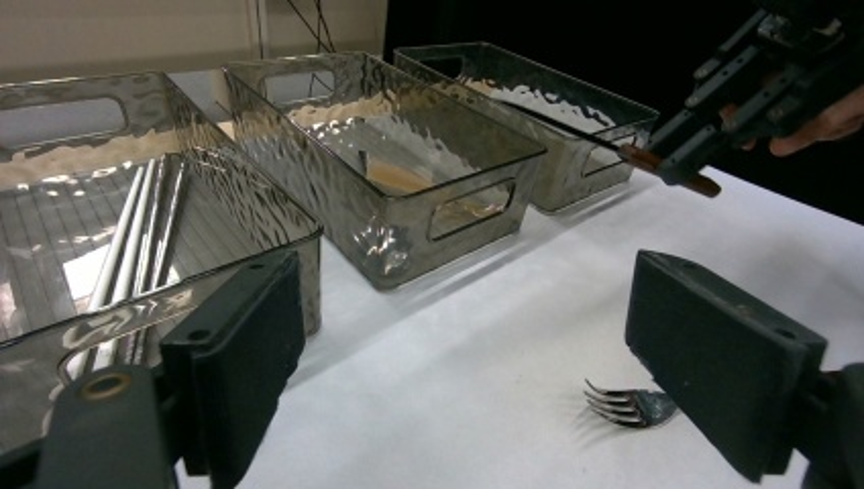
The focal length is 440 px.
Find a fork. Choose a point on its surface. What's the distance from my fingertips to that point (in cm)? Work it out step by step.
Where the fingertips would meet: at (469, 274), depth ~ 11.4 cm
Fork: at (636, 408), depth ~ 25.2 cm
Forward = object depth - fingertip depth = 25.2 - 11.4 = 13.8 cm
Right of the fingertips ~ 10.8 cm
Down from the fingertips ~ 8.6 cm
Distance = sqrt(forward**2 + right**2 + down**2) = sqrt(13.8**2 + 10.8**2 + 8.6**2) = 19.5 cm
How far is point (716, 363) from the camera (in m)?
0.072
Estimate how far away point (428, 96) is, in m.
0.423
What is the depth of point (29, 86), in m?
0.312
